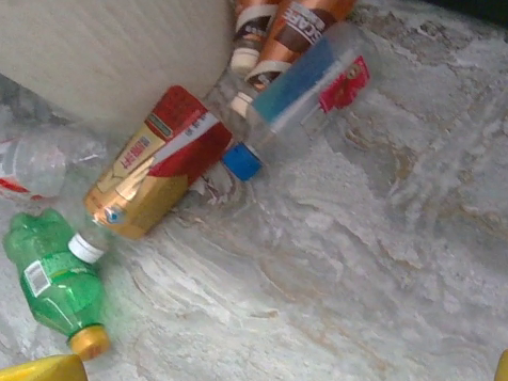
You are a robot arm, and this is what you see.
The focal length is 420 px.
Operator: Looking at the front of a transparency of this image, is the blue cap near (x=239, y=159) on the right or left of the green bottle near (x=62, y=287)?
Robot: right
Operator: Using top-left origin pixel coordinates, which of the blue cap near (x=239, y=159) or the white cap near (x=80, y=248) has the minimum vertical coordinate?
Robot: the blue cap
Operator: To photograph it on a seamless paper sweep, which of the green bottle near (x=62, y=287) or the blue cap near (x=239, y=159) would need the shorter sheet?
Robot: the blue cap
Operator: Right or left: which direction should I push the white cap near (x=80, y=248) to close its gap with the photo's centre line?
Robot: right
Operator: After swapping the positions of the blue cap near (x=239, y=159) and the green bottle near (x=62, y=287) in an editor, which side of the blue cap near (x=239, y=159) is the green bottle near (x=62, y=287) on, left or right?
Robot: right
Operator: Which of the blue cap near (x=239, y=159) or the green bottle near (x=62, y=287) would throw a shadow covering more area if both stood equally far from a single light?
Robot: the green bottle
